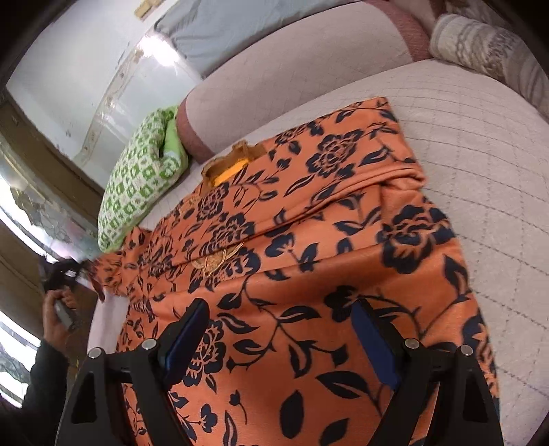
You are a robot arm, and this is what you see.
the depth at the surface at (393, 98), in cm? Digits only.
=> 23.2
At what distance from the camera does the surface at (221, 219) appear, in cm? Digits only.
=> 26.4
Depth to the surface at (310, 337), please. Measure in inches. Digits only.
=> 5.1
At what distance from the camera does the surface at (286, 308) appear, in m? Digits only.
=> 0.150
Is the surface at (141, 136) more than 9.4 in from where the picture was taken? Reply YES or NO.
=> YES
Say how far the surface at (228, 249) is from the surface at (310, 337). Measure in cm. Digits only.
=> 13.4
